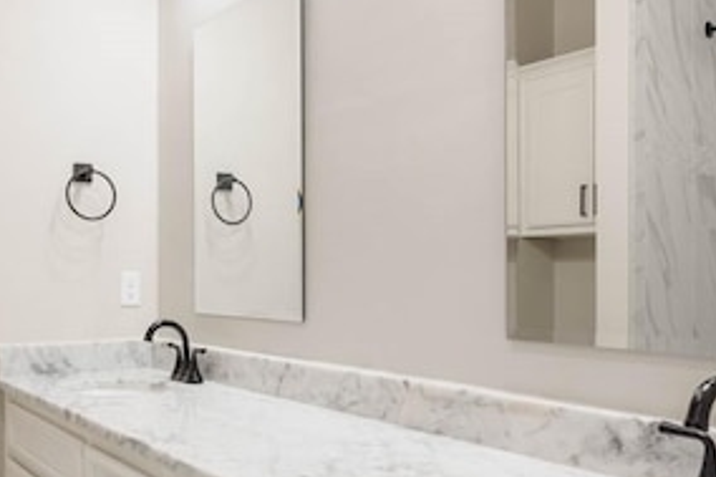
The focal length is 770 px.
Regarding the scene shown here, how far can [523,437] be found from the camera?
1393 millimetres

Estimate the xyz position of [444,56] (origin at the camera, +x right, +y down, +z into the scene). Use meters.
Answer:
(0.16, -0.36, 1.61)

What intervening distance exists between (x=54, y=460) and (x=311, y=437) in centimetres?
75

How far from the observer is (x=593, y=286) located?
1.35 m

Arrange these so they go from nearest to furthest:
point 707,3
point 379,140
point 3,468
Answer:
point 707,3
point 379,140
point 3,468

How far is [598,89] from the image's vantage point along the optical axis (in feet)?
4.46

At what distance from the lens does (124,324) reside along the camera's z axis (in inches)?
98.4

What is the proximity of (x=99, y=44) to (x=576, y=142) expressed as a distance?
172cm

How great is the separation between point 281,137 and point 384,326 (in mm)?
613

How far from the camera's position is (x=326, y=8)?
75.4 inches

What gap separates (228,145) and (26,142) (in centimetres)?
67

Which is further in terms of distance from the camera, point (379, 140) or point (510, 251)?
point (379, 140)

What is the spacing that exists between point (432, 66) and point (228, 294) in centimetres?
93

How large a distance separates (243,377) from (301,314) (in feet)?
0.98

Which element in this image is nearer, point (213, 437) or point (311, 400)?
point (213, 437)

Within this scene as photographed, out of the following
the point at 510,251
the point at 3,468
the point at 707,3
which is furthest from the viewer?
the point at 3,468

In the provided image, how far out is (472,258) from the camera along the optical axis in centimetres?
155

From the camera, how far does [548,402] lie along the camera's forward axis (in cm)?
138

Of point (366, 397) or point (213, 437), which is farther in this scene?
point (366, 397)

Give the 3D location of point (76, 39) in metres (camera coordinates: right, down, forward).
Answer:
(-0.93, -0.66, 2.43)

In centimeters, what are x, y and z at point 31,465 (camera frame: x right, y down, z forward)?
(-89, 62, 194)

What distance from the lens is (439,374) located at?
160 cm

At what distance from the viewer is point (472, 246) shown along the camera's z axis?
155 cm
